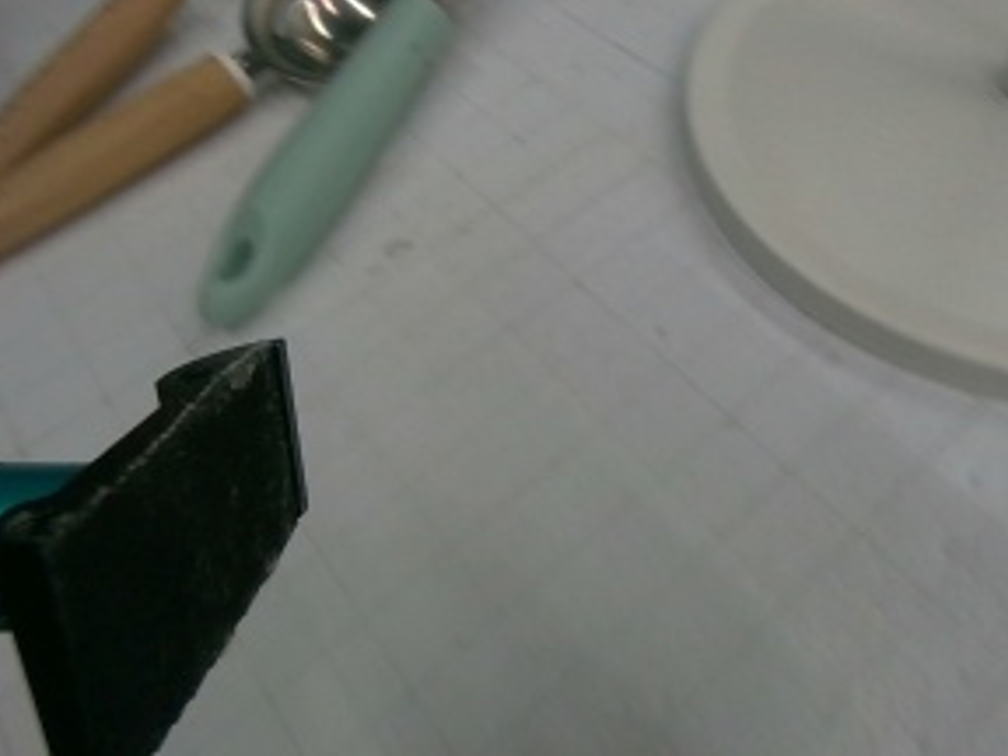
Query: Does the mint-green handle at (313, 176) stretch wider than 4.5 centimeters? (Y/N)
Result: N
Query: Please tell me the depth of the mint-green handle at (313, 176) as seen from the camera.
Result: Approx. 21.9 centimeters
